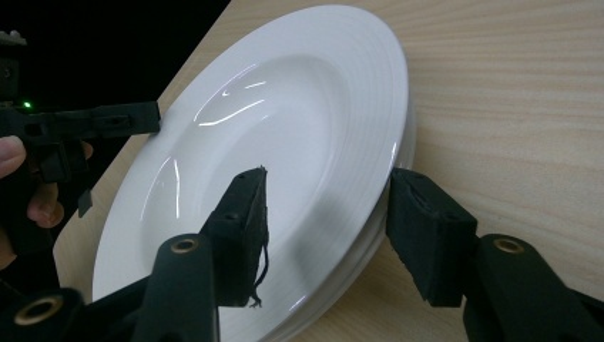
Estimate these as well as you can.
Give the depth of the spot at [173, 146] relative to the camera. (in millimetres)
Around 233 millimetres.
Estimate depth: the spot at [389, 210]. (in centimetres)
Somewhere near 9.4 centimetres.
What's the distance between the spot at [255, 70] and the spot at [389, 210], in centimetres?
Somewhere around 16.4 centimetres.
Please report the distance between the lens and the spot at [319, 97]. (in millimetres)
188 millimetres from the camera.
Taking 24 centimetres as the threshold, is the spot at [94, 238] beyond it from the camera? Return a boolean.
true
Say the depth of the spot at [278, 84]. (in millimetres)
The spot at [278, 84] sits about 217 millimetres away.
